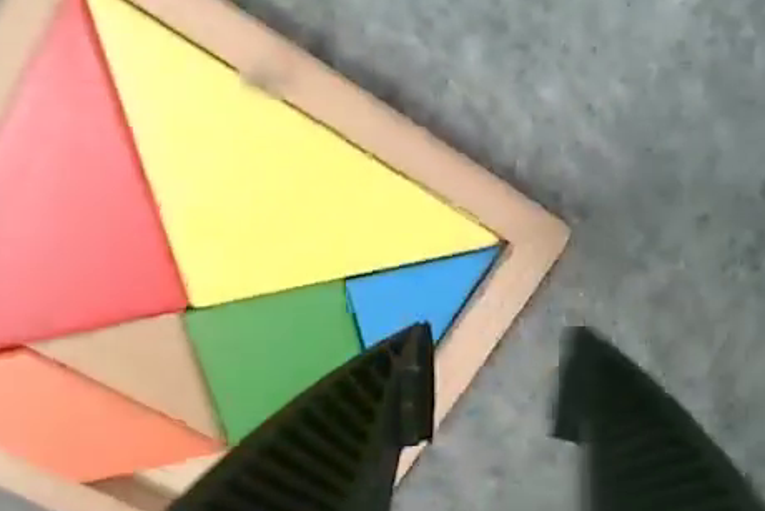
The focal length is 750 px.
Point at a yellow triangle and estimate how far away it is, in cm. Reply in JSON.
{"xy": [273, 203], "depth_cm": 16.2}
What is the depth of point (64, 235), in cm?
16.0
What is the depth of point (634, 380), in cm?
11.5
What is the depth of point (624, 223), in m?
0.180
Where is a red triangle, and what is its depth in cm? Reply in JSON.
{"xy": [59, 250], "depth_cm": 16.1}
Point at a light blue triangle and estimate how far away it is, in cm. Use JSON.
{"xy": [399, 298], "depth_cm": 17.1}
